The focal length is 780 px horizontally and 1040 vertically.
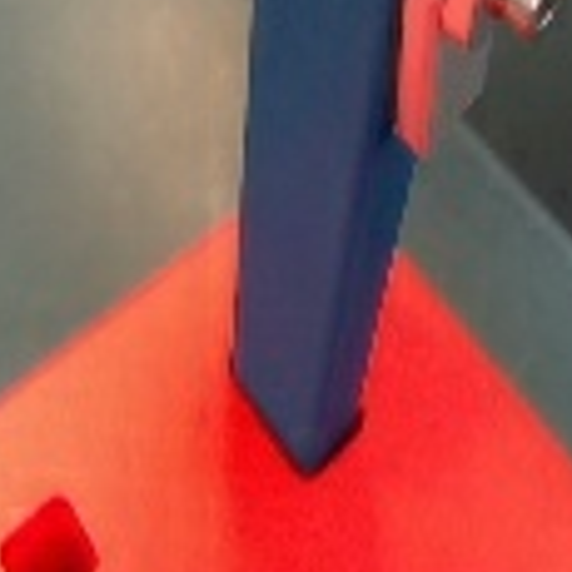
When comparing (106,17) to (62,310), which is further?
(106,17)

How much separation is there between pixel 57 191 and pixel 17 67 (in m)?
0.055

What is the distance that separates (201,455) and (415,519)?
0.187 ft

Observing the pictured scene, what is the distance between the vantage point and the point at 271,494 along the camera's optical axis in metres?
0.205

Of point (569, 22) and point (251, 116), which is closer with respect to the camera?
point (251, 116)

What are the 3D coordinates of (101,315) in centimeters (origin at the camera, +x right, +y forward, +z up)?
(-6.5, 28.0, -0.7)

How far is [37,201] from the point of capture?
0.298 m

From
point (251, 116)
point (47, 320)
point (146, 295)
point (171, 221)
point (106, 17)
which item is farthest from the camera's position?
point (106, 17)

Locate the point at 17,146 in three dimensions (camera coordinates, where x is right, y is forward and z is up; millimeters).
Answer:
(-106, 308, 42)

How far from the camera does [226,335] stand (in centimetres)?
22.4

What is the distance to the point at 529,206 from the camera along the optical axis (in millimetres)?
321

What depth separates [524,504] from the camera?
0.210 meters

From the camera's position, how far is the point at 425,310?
0.234 metres

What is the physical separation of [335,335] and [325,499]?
0.046 m

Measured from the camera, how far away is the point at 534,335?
0.294m

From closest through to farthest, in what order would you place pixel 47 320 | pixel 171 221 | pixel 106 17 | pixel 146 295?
pixel 146 295
pixel 47 320
pixel 171 221
pixel 106 17

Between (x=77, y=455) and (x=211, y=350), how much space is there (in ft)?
0.135

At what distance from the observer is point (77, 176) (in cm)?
30.5

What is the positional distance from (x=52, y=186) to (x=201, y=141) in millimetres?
60

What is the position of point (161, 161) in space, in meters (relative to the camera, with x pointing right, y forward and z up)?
(-0.050, 0.312, 0.038)

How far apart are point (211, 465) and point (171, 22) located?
190mm

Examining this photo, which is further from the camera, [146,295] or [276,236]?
[146,295]

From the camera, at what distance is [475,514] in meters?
0.208
